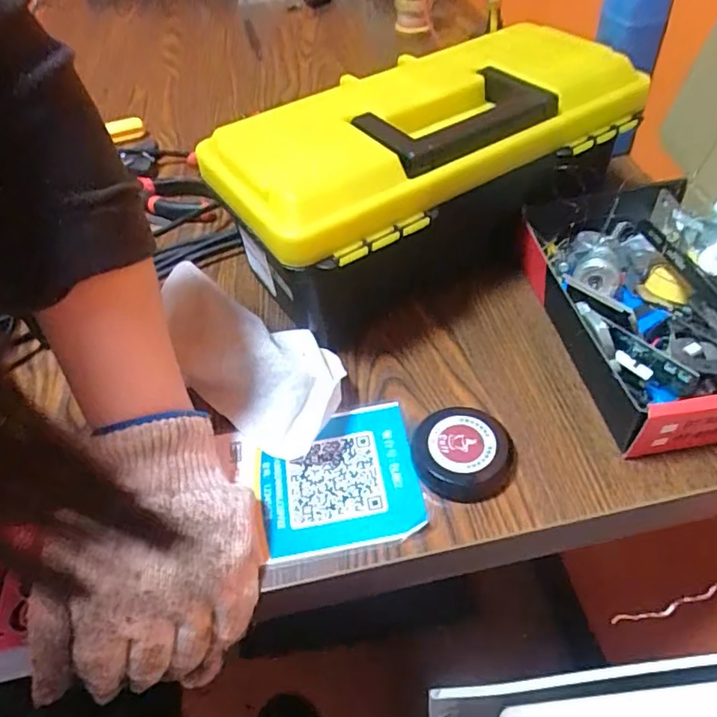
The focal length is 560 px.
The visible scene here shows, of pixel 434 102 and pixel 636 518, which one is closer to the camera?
pixel 636 518

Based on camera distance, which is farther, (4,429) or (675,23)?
(675,23)

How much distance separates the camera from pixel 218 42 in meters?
1.070

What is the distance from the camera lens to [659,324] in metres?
0.335

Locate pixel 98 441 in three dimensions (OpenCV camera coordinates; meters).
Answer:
(-0.134, 0.043, 0.295)

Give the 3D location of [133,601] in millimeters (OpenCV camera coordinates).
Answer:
(-99, 107, 252)

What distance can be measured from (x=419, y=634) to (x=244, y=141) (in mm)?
705

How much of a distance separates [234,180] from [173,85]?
0.654m

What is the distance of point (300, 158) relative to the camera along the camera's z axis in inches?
12.32

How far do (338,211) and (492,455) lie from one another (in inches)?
6.31

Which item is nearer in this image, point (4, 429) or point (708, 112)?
point (4, 429)

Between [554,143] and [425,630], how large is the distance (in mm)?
685

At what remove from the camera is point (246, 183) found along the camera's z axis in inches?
13.61

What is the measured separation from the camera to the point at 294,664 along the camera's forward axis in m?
0.758

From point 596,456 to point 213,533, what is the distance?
0.213 m

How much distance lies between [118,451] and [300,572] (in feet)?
0.371

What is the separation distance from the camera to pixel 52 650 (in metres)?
0.249

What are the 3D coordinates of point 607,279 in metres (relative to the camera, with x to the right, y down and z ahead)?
(0.153, -0.048, 0.340)

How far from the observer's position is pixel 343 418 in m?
0.359

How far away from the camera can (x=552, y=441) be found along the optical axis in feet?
1.078

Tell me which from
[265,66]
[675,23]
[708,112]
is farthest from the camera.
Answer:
[265,66]

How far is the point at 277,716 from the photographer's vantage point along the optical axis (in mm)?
714

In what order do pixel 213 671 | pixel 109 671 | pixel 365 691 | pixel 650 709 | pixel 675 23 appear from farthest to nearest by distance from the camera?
pixel 365 691, pixel 675 23, pixel 650 709, pixel 213 671, pixel 109 671
